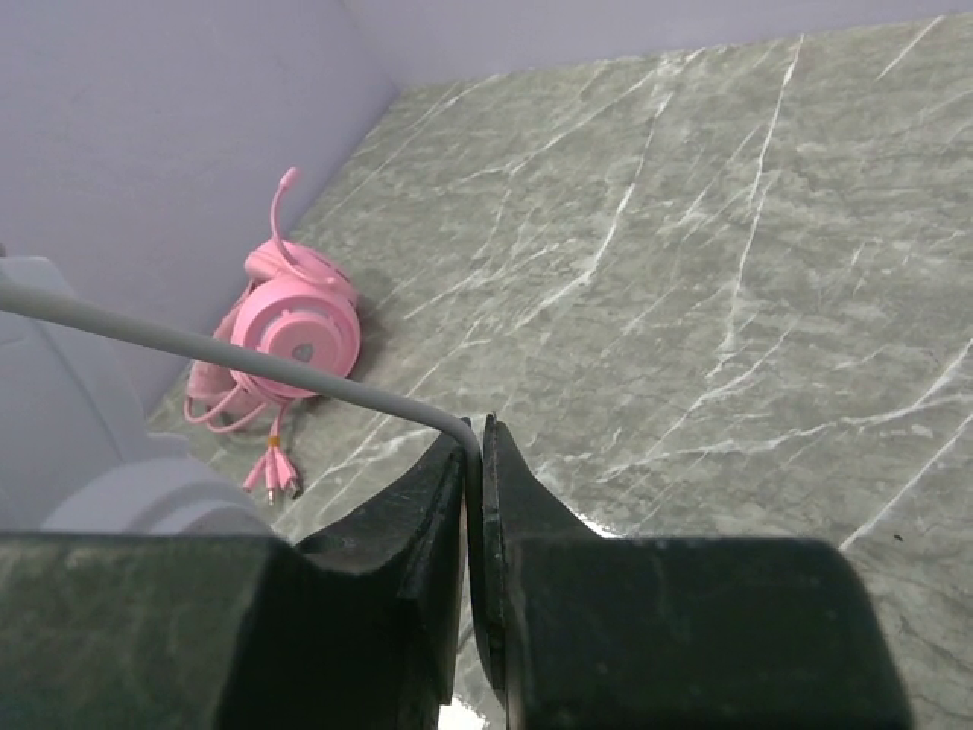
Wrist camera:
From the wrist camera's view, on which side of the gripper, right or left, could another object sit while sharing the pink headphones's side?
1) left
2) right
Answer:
1
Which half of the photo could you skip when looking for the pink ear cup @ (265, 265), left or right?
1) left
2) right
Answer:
2
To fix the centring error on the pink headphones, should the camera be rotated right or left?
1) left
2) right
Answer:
1
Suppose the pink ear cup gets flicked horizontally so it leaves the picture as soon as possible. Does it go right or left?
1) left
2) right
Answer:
1
